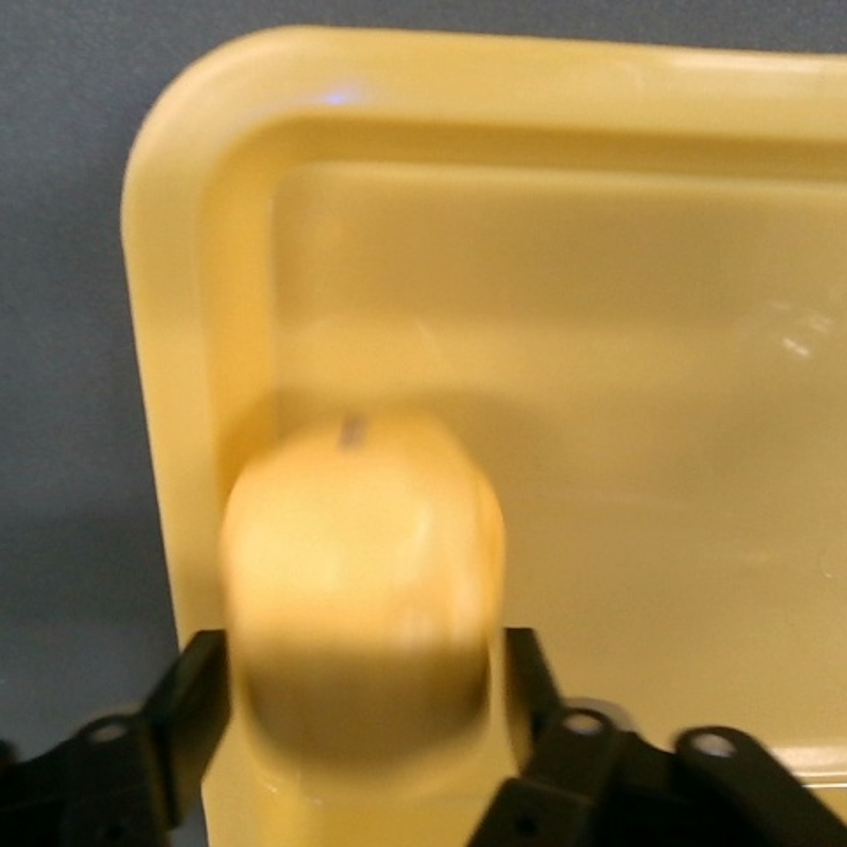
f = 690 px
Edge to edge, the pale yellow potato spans 0.055 metres.
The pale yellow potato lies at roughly 0.126 metres from the camera.
